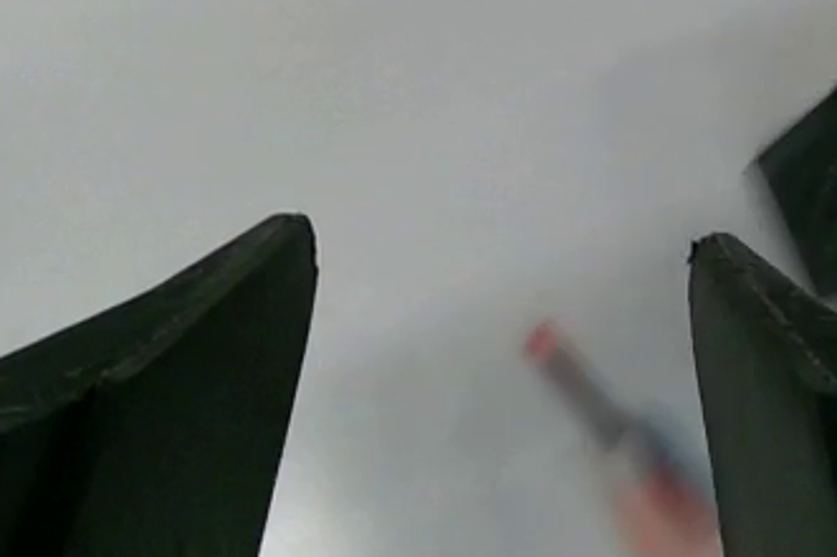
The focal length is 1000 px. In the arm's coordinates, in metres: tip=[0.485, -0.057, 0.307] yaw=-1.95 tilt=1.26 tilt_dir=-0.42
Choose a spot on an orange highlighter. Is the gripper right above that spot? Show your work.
Orange highlighter: pixel (663, 510)
Spot straight below the gripper: (434, 424)
Offset right in the picture ≈ 0.097 m
Offset up in the picture ≈ -0.032 m
Picture right, in the arm's axes = (cos(yaw), sin(yaw)) = (cos(-1.95), sin(-1.95)) = (-0.370, -0.929)
Picture up, in the arm's axes = (-sin(yaw), cos(yaw)) = (0.929, -0.370)
Move = offset right × picture right + offset up × picture up = 0.097 × (-0.370, -0.929) + (-0.032) × (0.929, -0.370) = (-0.066, -0.078) m
Goal = tip + move = (0.485, -0.057) + (-0.066, -0.078) = (0.419, -0.135) m
Length of the move = √((-0.066)² + (-0.078)²) = 0.102 m
Lined up (within 0.02 m)? 0.102 ≥ 0.02, so no
